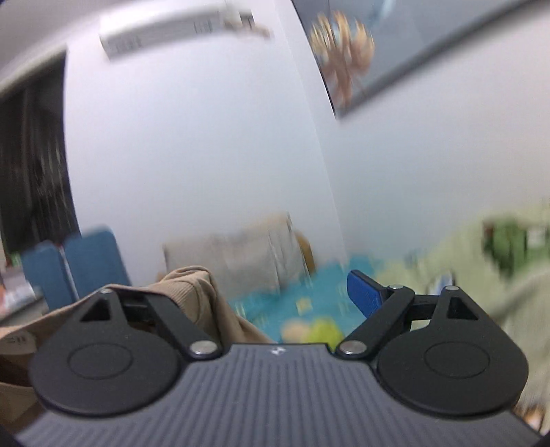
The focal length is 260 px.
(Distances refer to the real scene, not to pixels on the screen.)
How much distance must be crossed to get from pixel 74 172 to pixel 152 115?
1.986 ft

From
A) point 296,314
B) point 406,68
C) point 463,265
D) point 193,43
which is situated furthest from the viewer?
point 193,43

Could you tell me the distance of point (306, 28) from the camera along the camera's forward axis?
109.9 cm

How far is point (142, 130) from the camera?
4.119 ft

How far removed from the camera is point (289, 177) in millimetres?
1435

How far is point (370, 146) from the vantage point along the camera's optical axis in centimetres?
102.4

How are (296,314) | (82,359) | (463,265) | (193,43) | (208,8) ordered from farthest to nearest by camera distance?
(193,43), (208,8), (296,314), (463,265), (82,359)

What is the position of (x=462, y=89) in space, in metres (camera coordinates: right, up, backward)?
(0.497, 0.338, -0.501)

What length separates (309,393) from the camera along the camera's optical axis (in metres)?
0.042

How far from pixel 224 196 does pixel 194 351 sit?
1.339 meters

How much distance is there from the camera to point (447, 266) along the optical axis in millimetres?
398

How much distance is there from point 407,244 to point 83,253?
166.4 cm

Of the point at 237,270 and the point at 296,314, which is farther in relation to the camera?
the point at 237,270

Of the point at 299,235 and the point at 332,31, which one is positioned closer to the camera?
the point at 332,31

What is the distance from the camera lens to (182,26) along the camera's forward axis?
118.4 centimetres

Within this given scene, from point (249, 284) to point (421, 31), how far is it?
1200mm

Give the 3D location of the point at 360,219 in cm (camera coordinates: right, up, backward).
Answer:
(41.4, -3.0, -126.7)

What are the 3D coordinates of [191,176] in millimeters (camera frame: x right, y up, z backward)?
(-476, 205, -1322)

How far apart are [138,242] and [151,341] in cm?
142.6

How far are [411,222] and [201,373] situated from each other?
1008 millimetres

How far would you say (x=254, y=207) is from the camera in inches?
54.73

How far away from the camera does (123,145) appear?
1.231m

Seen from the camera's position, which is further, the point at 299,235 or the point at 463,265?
the point at 299,235
